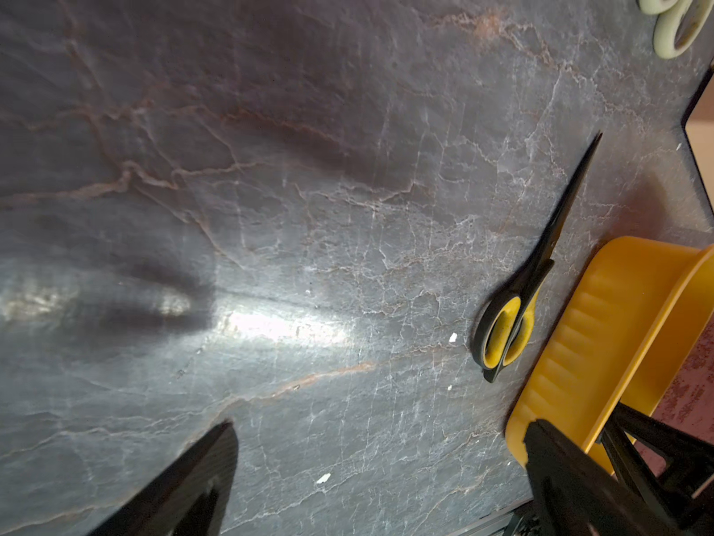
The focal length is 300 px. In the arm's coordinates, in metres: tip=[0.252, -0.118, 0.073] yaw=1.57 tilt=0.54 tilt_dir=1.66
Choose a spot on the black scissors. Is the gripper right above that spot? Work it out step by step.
Black scissors: at (504, 328)
Spot straight below the gripper: (313, 330)
Gap right in the picture ~ 0.134 m
Gap up in the picture ~ -0.041 m
Picture right, in the arm's axes = (cos(yaw), sin(yaw)) = (cos(1.57), sin(1.57)) = (0.001, 1.000)
Picture up, in the arm's axes = (-sin(yaw), cos(yaw)) = (-1.000, 0.001)
Move = gap right * picture right + gap up * picture up = 0.134 * (0.001, 1.000) + (-0.041) * (-1.000, 0.001) = (0.041, 0.134) m
New position = tip + move = (0.252, -0.118) + (0.041, 0.134) = (0.293, 0.016) m
Length of the move = sqrt(0.041**2 + 0.134**2) = 0.140 m
Lined up (within 0.02 m)? 0.140 >= 0.02, so no
